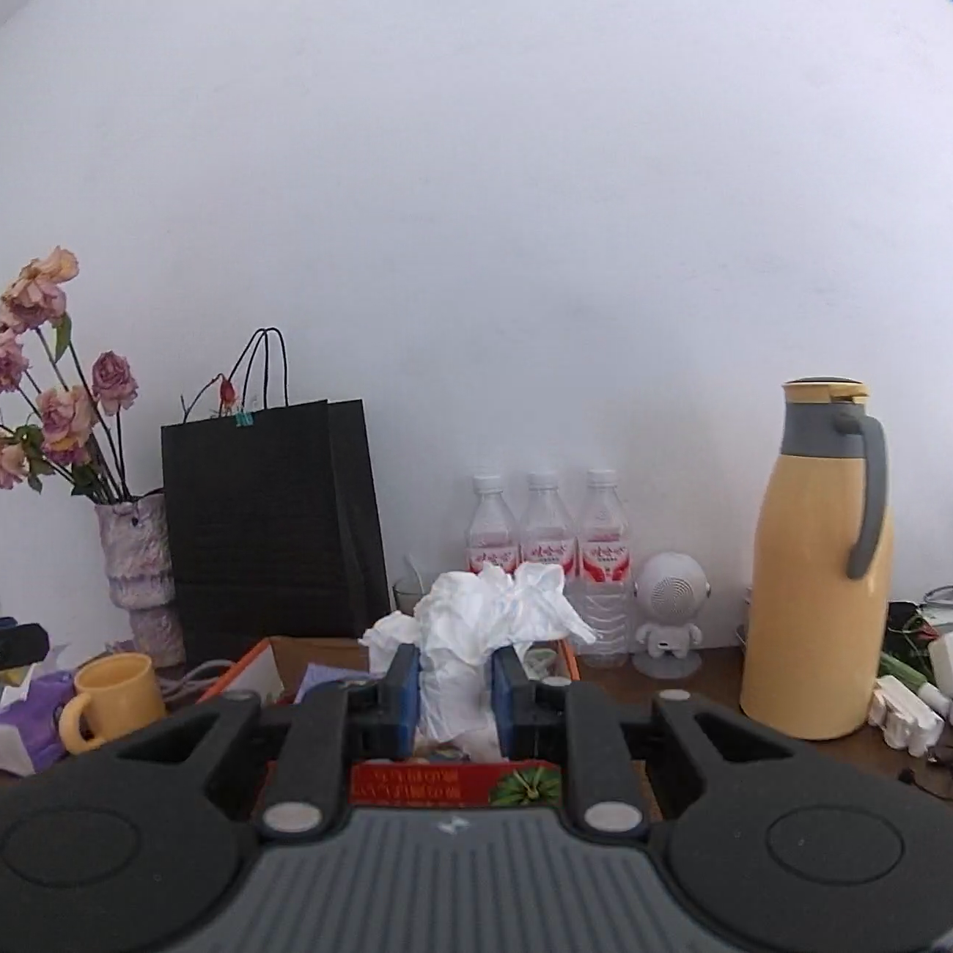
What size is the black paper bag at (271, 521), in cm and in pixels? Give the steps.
Actual span ≈ 25.7 cm
Edge pixels: (256, 411), (288, 635)
Span in pixels = √((288 - 256)² + (635 - 411)²) = 226 px
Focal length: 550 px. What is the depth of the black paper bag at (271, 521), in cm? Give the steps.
Depth = focal length · actual span / span in pixels = 550 · 25.7 / 226 = 62.5 cm
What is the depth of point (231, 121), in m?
0.60
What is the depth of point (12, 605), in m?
0.89
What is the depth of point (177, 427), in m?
0.60
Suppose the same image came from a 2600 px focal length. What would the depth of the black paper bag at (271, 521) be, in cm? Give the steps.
Depth = focal length · actual span / span in pixels = 2600 · 25.7 / 226 = 295.7 cm
